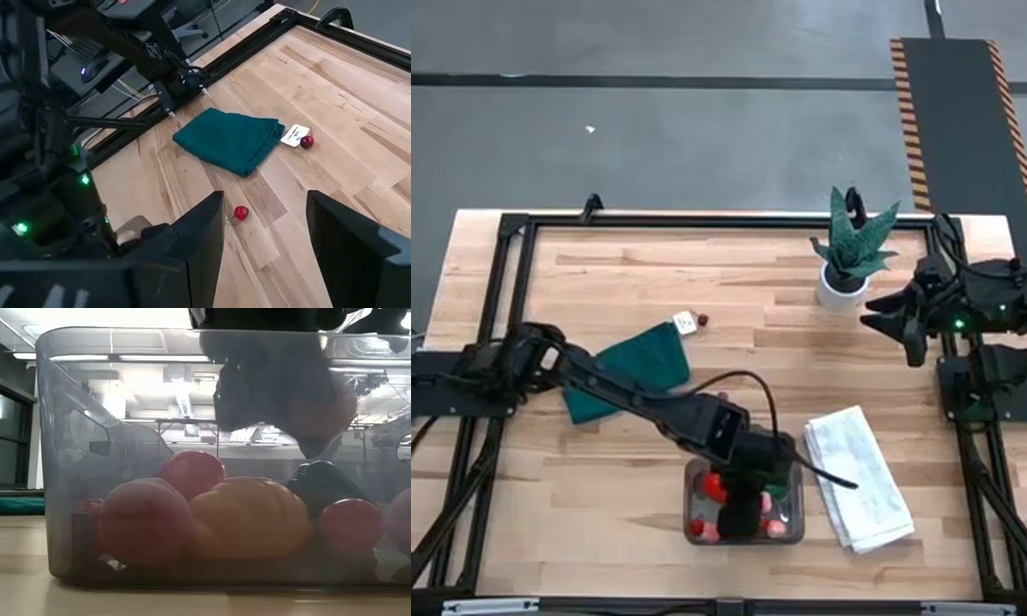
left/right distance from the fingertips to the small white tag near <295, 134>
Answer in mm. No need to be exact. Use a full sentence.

The horizontal offset in the image from the tool tip to the small white tag near <295, 134> is 85 millimeters to the right.

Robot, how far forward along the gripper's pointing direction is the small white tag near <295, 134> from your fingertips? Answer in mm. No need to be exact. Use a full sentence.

The forward offset of the small white tag near <295, 134> from the gripper's fingertips along the tool axis is 399 millimeters.

